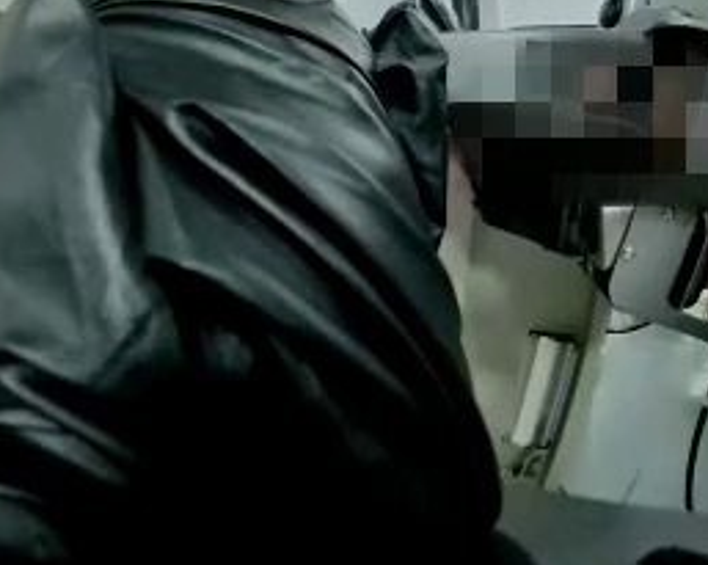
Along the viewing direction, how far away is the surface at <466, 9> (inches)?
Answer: Depth: 169.4 inches.
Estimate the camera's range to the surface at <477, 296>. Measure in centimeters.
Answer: That's 32.4 centimeters.
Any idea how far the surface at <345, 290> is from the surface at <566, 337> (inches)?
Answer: Just about 11.8 inches.
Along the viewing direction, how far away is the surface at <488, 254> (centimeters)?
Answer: Looks like 31.8 centimeters.
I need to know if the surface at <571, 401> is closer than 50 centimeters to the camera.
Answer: yes
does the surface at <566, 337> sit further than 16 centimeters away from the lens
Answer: yes
